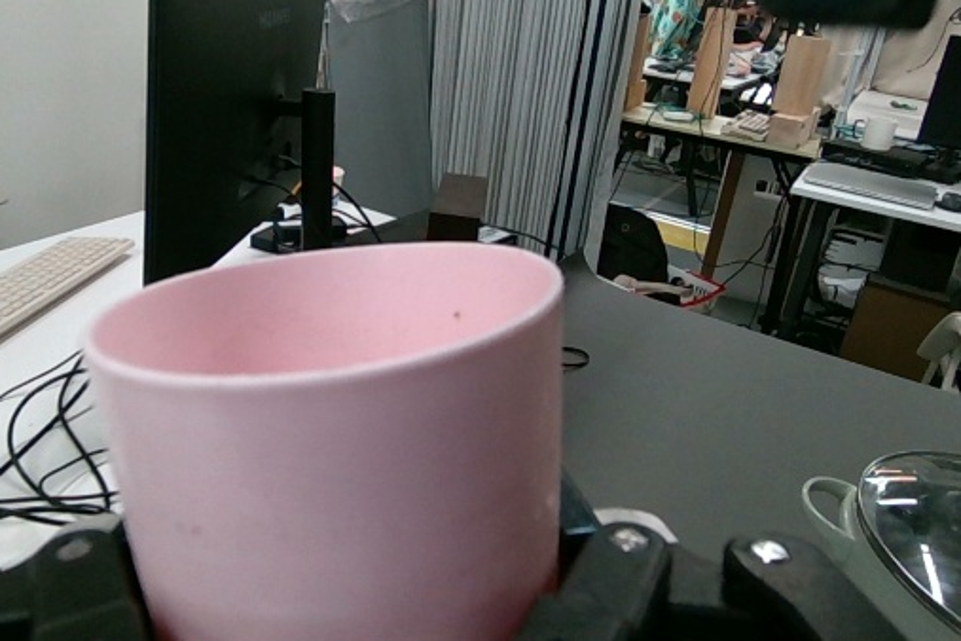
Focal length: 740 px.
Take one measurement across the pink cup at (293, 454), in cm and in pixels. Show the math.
Real size ≈ 5.8 cm
Opposite edges: (112, 454), (560, 454)
Size in the image = 560 − 112 = 448 px
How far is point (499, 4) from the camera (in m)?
2.442
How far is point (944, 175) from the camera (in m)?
2.161
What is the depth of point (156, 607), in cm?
9.4
